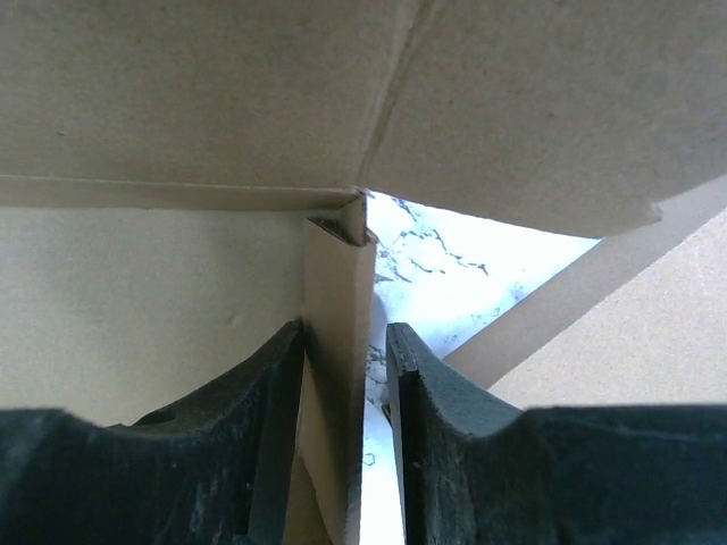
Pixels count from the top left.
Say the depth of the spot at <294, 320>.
Estimated at 147mm.
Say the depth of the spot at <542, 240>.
Estimated at 169mm.
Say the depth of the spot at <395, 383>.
Estimated at 121mm.
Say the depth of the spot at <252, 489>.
Estimated at 78mm.
